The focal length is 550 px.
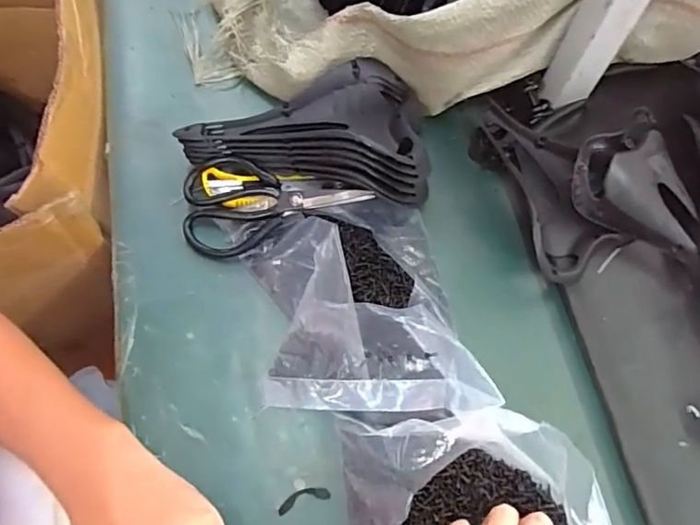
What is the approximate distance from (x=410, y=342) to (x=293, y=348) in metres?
0.11

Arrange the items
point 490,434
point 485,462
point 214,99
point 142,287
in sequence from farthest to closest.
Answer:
point 214,99
point 142,287
point 485,462
point 490,434

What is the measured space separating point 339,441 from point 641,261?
36.2 cm

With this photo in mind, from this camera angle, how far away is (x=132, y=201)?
23.10 inches

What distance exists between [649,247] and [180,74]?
55.8 cm

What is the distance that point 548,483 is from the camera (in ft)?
1.59

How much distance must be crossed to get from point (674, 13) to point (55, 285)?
70.4 centimetres

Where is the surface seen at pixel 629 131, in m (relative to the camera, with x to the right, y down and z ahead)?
(0.286, -0.134, 0.566)

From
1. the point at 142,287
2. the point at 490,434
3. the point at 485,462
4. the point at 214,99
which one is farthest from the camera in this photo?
the point at 214,99

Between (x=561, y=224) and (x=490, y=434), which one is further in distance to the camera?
(x=561, y=224)

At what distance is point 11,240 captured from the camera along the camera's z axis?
1.643 feet

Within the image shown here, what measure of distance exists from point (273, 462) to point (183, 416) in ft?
0.30

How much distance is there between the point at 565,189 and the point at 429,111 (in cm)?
17.1

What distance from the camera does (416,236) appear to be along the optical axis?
0.57 meters

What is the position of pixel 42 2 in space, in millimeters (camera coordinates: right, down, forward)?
(-497, -420, 892)

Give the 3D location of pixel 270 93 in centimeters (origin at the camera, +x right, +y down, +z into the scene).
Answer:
(-9.5, -20.1, 66.0)

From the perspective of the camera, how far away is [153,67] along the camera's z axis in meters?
0.66

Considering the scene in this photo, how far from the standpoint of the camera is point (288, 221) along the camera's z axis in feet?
1.84

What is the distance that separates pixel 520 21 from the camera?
1.742 ft

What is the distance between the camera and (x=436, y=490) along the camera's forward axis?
0.47 meters

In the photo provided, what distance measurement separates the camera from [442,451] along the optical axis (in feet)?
1.45

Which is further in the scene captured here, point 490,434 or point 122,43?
point 122,43
